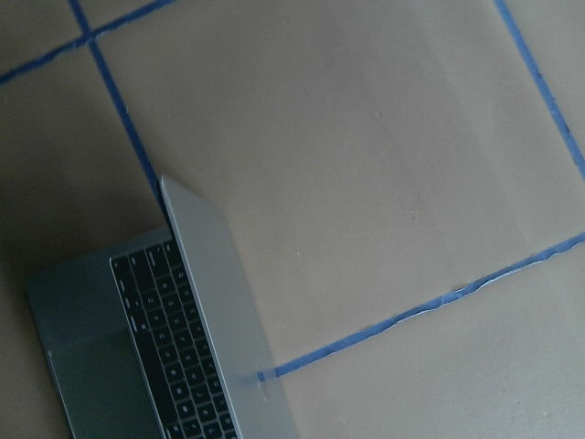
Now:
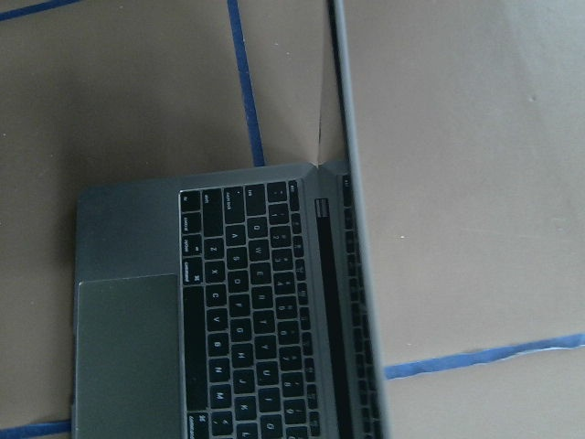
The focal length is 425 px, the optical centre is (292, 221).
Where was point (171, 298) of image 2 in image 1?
[127, 347]
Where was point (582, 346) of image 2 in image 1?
[443, 305]
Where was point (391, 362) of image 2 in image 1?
[308, 351]
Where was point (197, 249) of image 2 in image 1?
[137, 303]
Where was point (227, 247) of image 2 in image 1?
[161, 296]
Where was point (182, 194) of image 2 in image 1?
[112, 261]
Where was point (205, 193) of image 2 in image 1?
[131, 256]
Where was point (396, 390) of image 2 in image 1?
[316, 371]
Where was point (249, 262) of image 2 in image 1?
[182, 304]
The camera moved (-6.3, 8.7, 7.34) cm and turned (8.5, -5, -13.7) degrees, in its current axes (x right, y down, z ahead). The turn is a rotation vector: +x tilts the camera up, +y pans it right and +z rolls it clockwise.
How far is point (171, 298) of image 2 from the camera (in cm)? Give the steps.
Same point in image 1: (127, 347)
Lens distortion: small
With the camera's turn undone = (127, 347) rotated by (-8.5, 5, 13.7) degrees = (128, 373)
Disparity in y = 373 − 298 = 75 px
Pixels from centre = 373 − 221 = 152 px
Depth = (focal length × move down − pixels from centre × move ahead) ÷ disparity = (425 × 8.7 − 152 × 7.34) ÷ 75 = (3697.5 − 1115.68) ÷ 75 = 2581.82 ÷ 75 = 34.4 cm
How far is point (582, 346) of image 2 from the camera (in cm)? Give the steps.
Same point in image 1: (443, 305)
Lens distortion: small
With the camera's turn undone = (443, 305) rotated by (-8.5, 5, 13.7) degrees = (460, 418)
Disparity in x = 460 − 582 = -122 px
Pixels from centre = 460 − 292 = 168 px
Depth = (focal length × move right − pixels from centre × move ahead) ÷ disparity = (425 × (-6.3) − 168 × 7.34) ÷ (-122) = (-2677.5 − 1233.12) ÷ (-122) = -3910.62 ÷ (-122) = 32.1 cm
